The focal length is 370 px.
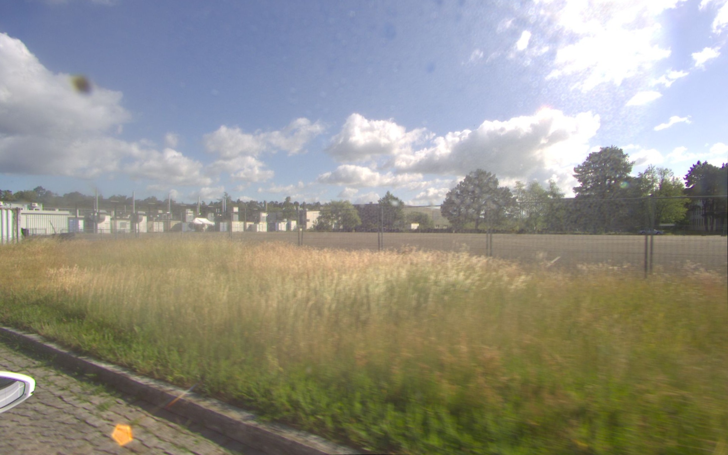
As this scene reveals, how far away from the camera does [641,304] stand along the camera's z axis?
207 inches

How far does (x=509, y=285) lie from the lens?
585 centimetres

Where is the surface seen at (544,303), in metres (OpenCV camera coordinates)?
(2.52, 0.93, 5.20)

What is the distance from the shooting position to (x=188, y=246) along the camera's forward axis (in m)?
10.9

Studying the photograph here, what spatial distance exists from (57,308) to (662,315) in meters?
8.74

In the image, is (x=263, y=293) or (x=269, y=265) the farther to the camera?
(x=269, y=265)

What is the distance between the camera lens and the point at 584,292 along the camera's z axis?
18.2 feet

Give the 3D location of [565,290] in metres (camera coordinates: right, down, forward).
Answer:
(3.00, 0.80, 5.54)

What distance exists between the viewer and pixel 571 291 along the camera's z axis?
5.45 m

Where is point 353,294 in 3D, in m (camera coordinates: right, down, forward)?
(-0.15, 0.84, 5.39)

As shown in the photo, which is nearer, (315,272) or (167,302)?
(167,302)

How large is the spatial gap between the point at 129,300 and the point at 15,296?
9.27 ft

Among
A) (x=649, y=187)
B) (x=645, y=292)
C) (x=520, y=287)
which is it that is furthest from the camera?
(x=649, y=187)

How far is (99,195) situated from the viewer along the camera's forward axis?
253 feet

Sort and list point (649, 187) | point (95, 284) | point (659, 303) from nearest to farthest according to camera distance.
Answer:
point (659, 303)
point (95, 284)
point (649, 187)

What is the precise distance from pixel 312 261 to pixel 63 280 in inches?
189

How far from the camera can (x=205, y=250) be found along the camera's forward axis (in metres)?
11.7

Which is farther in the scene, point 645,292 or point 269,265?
point 269,265

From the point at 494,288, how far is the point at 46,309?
290 inches

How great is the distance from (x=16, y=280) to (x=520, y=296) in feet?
31.3

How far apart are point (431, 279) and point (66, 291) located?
21.2 feet

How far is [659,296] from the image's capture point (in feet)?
16.5

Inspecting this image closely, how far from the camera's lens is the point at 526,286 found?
638cm
